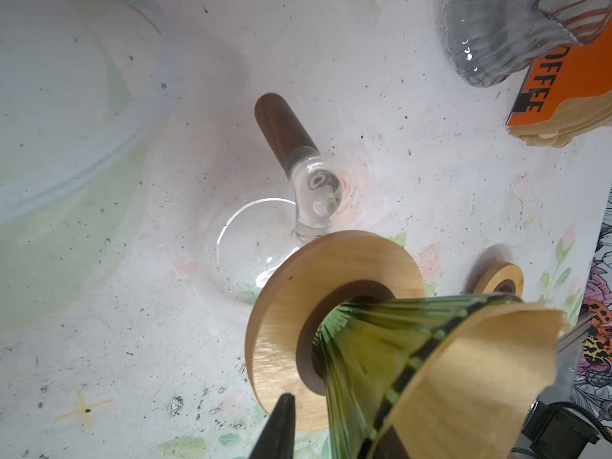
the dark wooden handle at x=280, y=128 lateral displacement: 24 mm left
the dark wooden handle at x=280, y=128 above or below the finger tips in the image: above
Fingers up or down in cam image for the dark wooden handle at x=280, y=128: up
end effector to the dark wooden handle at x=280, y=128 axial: 101 mm
